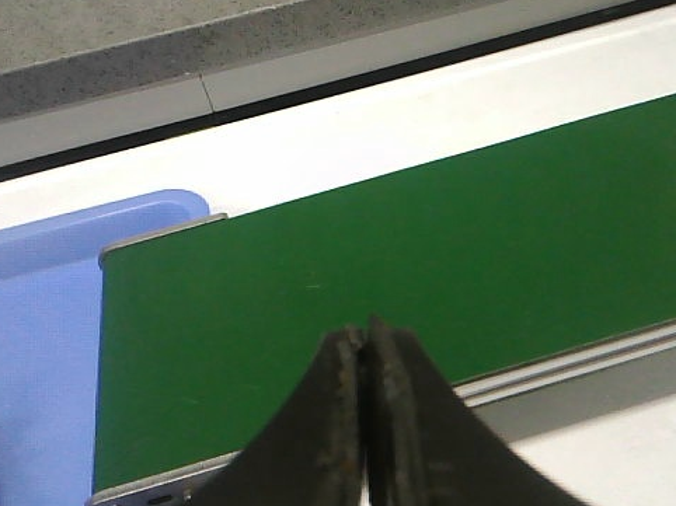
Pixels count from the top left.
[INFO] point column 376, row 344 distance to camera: 10.8 cm.
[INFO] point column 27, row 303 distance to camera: 48.4 cm.
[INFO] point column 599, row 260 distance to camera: 34.8 cm.
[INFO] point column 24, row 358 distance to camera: 45.5 cm.
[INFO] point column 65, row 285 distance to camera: 48.9 cm.
